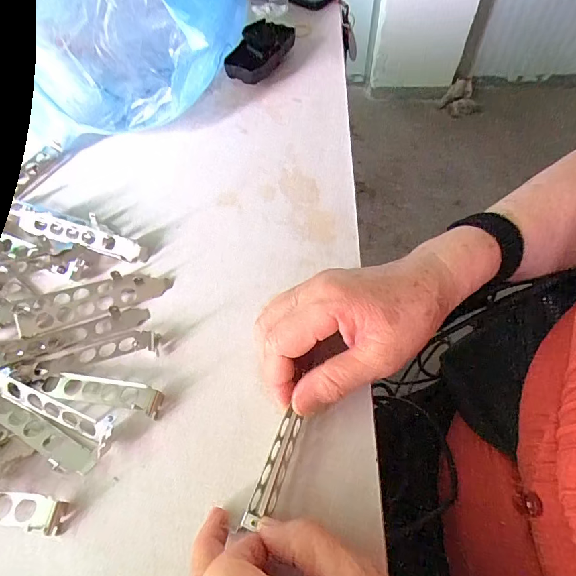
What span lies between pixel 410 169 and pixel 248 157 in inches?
45.49

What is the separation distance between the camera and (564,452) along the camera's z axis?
0.671 ft

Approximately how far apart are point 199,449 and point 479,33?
60.88 inches

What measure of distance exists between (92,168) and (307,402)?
33.7 cm

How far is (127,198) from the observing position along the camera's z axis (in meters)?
0.398

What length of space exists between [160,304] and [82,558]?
17.8cm

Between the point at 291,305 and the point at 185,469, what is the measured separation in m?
0.132

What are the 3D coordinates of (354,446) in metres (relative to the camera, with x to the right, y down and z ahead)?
(0.045, 0.108, 0.277)

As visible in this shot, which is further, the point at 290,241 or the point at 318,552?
the point at 290,241

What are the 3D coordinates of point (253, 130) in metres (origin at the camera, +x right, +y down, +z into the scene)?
(-0.039, -0.175, 0.449)

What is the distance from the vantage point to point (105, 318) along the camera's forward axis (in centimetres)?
32.8

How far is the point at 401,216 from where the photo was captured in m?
1.320

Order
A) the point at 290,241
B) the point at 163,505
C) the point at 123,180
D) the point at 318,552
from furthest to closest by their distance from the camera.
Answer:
the point at 123,180 > the point at 290,241 > the point at 163,505 > the point at 318,552

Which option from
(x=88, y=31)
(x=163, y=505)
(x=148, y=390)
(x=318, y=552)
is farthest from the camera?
(x=88, y=31)

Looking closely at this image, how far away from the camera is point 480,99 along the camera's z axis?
1.528 m

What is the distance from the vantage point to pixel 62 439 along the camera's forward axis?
0.281 m

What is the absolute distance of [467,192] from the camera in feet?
4.508

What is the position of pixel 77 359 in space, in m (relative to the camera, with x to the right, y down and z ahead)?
(-0.160, 0.055, 0.308)

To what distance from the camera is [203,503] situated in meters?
0.262

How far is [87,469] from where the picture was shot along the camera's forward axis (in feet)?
0.891

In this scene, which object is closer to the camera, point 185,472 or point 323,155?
point 185,472

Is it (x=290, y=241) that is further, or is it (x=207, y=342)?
(x=290, y=241)

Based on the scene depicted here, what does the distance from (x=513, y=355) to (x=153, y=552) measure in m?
0.305
